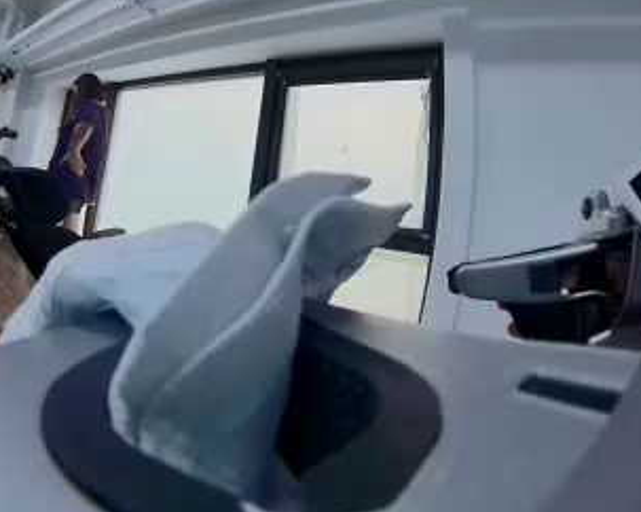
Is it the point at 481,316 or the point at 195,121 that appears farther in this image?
the point at 195,121

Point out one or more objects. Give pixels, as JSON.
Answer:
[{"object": "garment", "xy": [244, 331]}]

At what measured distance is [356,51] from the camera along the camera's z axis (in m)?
1.47

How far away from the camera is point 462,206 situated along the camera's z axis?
119.7cm

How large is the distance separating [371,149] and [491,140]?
0.61 m

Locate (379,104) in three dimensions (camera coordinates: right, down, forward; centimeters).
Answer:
(33.1, -73.6, 152.8)

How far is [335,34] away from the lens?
1.28m

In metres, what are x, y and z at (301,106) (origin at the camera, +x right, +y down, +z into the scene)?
(-0.079, -0.820, 1.667)

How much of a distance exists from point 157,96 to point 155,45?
0.53 meters

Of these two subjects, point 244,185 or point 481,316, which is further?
point 244,185

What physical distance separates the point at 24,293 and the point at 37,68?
2.63m

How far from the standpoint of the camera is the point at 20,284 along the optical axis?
73.11 inches

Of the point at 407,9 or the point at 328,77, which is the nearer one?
the point at 407,9

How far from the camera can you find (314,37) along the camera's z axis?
1.30 m

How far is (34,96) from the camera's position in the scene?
224.3 centimetres

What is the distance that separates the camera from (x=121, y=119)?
2.23 metres

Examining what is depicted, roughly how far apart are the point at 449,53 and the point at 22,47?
3520 mm

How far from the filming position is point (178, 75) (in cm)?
190.0
